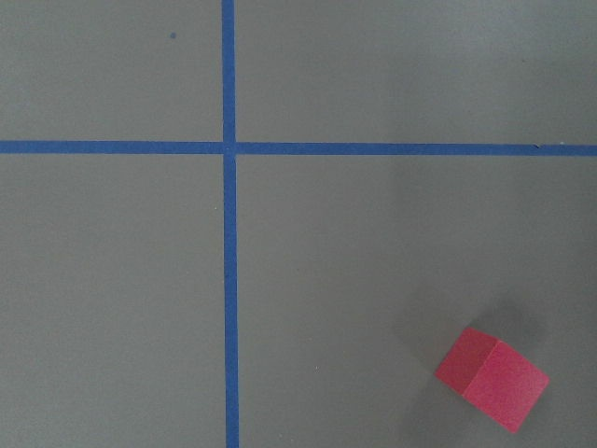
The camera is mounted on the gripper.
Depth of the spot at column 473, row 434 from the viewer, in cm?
36.4 centimeters
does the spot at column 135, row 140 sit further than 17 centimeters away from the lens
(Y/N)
Y
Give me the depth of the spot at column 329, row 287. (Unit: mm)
354 millimeters
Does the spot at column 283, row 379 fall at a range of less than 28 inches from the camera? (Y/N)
Y
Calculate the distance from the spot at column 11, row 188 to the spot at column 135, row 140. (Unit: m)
0.099 meters
